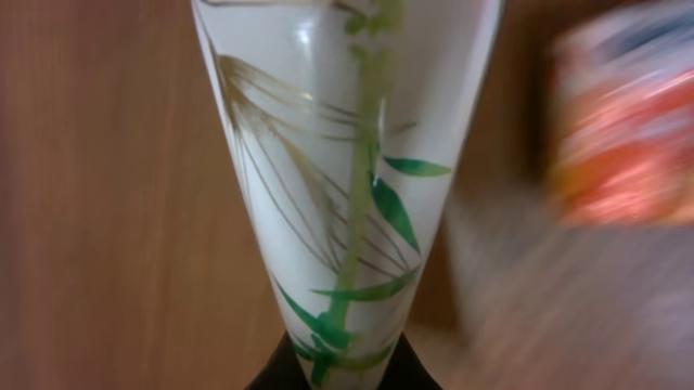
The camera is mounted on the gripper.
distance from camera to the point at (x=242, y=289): 23.7 cm
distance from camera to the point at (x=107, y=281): 28.8 cm
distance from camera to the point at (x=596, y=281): 16.0 cm
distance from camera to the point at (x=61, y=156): 26.7 cm
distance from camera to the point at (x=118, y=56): 22.2 cm
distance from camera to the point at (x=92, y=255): 28.6 cm
